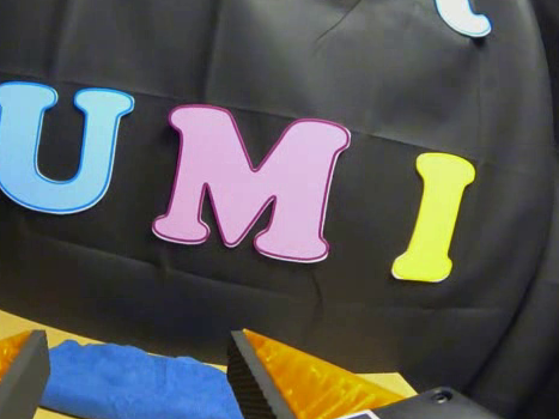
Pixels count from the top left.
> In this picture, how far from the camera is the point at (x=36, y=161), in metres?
0.675 metres
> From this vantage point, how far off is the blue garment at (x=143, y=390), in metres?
0.601 metres
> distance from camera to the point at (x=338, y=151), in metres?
0.770 metres
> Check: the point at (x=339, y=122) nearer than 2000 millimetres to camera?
yes
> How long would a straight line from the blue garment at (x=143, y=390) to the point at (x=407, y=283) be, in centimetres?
59.3 centimetres
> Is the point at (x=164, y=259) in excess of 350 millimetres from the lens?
yes
